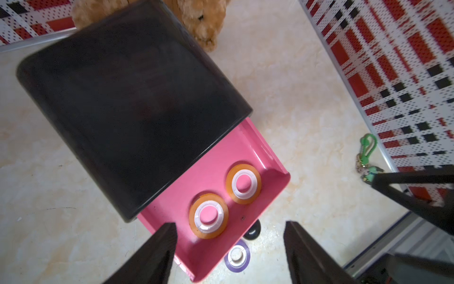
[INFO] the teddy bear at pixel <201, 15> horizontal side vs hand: Left
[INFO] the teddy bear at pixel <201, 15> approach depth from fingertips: 14.3in
